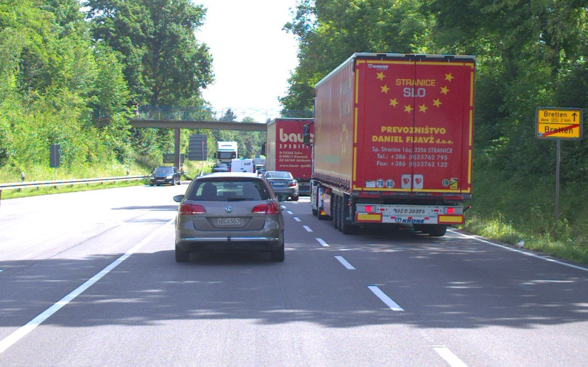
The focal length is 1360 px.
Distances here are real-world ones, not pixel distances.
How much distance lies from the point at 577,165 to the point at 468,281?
23845mm

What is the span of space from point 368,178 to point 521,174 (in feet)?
72.2

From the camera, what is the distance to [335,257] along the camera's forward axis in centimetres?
2332

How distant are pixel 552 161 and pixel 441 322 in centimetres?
3203

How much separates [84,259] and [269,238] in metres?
3.70

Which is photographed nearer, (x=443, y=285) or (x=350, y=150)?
(x=443, y=285)

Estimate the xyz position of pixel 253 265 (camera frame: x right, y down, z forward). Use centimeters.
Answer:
(-64, 128, 2133)

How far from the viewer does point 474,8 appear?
162ft

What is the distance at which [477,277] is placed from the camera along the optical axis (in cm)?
1951

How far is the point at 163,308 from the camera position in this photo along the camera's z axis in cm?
1502

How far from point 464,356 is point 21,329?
14.4ft

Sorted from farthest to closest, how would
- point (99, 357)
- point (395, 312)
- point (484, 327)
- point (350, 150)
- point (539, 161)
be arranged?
point (539, 161) > point (350, 150) > point (395, 312) > point (484, 327) > point (99, 357)

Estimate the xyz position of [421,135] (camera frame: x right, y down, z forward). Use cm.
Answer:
(264, -100, 2841)

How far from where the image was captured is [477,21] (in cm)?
5005

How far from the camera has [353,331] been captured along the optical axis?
13012 mm

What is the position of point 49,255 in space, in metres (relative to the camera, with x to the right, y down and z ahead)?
(-4.28, 1.27, 23.77)

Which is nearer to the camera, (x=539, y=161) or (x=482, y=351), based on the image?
(x=482, y=351)

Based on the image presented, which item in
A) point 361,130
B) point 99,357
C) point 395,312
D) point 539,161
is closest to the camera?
point 99,357

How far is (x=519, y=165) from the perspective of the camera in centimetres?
5052

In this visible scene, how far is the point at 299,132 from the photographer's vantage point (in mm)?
68374

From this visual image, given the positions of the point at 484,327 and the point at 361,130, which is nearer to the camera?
the point at 484,327

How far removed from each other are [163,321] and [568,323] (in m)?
4.06

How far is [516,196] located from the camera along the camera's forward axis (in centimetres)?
4517
